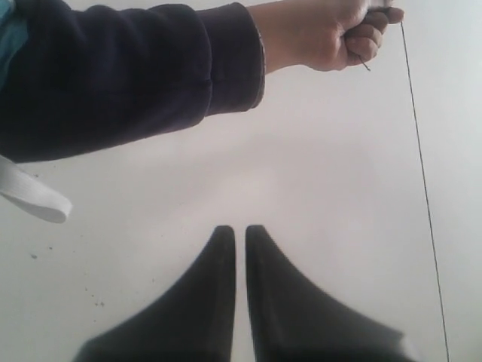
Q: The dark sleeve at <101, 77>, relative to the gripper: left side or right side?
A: Hmm, left.
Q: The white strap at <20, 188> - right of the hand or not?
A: No.
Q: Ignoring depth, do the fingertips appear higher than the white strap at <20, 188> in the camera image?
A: No.
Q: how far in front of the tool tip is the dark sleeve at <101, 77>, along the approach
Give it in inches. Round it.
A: Still 3 in.
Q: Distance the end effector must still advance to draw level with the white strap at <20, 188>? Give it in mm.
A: Still 29 mm.
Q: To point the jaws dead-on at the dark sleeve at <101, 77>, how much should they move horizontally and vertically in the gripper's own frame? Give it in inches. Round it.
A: It's 3 in left and 2 in up.
